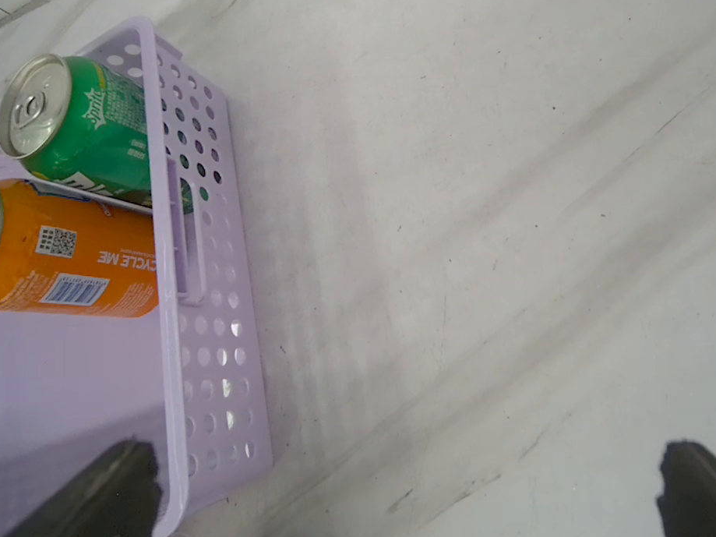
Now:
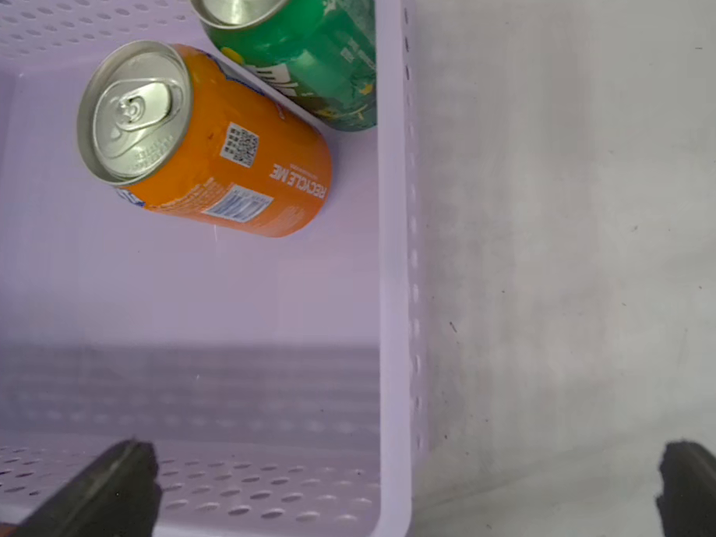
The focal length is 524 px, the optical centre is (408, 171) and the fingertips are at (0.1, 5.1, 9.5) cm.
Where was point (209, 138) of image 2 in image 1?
[23, 240]
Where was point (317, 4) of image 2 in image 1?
[86, 123]
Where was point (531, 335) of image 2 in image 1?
[339, 338]
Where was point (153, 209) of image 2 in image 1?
out of view
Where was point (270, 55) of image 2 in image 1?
[65, 168]
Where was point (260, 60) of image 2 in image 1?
[60, 174]
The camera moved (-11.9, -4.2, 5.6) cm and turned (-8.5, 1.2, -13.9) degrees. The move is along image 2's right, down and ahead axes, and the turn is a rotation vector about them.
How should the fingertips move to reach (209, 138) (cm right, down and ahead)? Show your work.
In image 1: (23, 240)
Lens distortion: small
Without the rotation = (23, 240) rotated by (8.5, -1.2, 13.9) degrees = (8, 66)
Shift in x = 8 - 209 = -201 px
Pixels from centre = 8 - 408 = -400 px
Depth = (focal length * move right - pixels from centre * move ahead) / shift = (524 * (-11.9) - (-400) * 5.6) / (-201) = (-6235.6 - (-2240)) / (-201) = -3995.6 / (-201) = 19.9 cm
Right of the camera = (x - centre x) * depth / focal length = (209 - 408) * 19.9 / 524 = -7.6 cm
Down from the camera = (y - centre y) * depth / focal length = (138 - 171) * 19.9 / 524 = -1.3 cm
From the fingertips = (right, down, depth) - fingertips = (-7.6, -1.3, 19.9) - (0.1, 5.1, 9.5) = (-7.7, -6.4, 10.4) cm
Between the fingers? no
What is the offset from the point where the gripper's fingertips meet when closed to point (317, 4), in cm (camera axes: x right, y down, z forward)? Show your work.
In image 1: (86, 123)
Lens distortion: small
Without the rotation = (86, 123) rotated by (8.5, -1.2, 13.9) degrees = (90, -40)
Shift in x = 90 - 317 = -227 px
Pixels from centre = 90 - 408 = -318 px
Depth = (focal length * move right - pixels from centre * move ahead) / shift = (524 * (-11.9) - (-318) * 5.6) / (-227) = (-6235.6 - (-1780.8)) / (-227) = -4454.8 / (-227) = 19.6 cm
Right of the camera: about -3.4 cm
Down from the camera: about -5.8 cm
From the fingertips = (right, down, depth) - fingertips = (-3.4, -5.8, 19.6) - (0.1, 5.1, 9.5) = (-3.5, -10.9, 10.1) cm
Between the fingers? no
